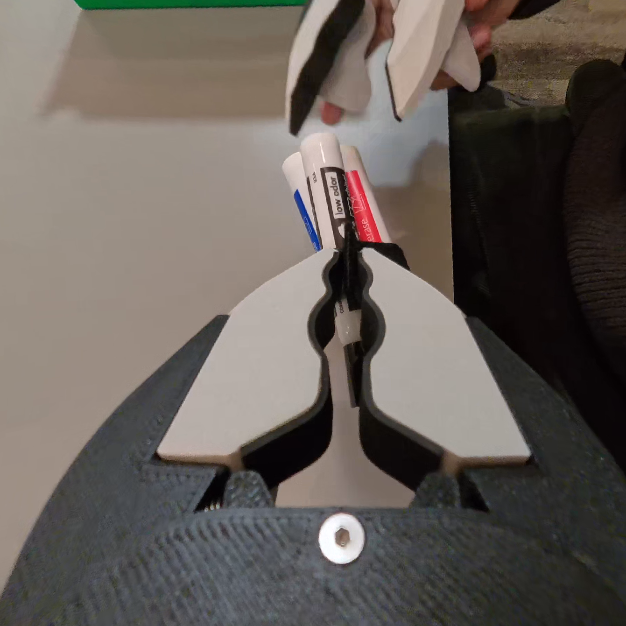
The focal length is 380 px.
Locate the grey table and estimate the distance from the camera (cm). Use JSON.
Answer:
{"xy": [95, 222], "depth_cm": 31.0}

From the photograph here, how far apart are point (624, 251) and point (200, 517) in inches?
11.25

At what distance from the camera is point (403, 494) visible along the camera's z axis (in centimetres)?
22.6

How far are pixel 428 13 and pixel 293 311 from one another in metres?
0.14

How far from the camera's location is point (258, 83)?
325mm

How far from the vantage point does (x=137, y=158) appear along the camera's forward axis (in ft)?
1.05

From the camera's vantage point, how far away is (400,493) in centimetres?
22.7

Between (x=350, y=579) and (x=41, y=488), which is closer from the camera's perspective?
(x=350, y=579)

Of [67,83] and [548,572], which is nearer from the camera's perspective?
[548,572]

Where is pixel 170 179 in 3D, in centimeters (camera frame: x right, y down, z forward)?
(-11.3, -11.1, 31.1)

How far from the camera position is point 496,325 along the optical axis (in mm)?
314

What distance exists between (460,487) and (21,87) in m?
0.48

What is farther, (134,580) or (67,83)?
(67,83)

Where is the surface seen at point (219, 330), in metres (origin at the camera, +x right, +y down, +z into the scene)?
(-0.022, 0.003, 0.094)

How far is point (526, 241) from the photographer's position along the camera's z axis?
0.30 m

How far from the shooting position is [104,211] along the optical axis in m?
0.31

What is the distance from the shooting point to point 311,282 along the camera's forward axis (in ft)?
0.36

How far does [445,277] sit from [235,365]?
0.21m
